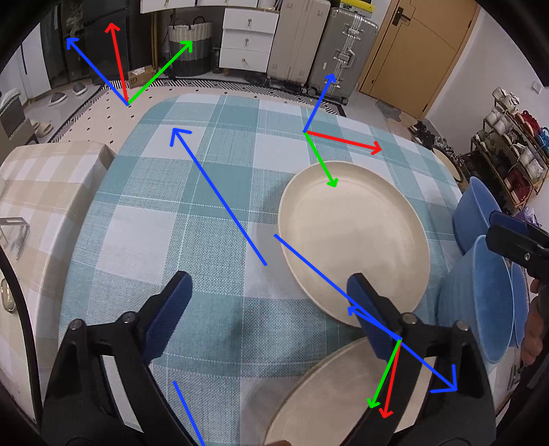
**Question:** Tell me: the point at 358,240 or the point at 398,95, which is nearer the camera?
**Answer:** the point at 358,240

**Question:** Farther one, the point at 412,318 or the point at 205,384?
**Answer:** the point at 205,384

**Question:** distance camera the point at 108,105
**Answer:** about 49.4 in

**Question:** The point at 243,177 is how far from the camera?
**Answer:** about 10.6 in

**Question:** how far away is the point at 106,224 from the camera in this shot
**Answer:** about 7.7 in

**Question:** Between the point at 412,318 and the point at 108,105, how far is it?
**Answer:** about 87.0 in

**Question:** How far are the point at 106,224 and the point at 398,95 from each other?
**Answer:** about 128.6 in

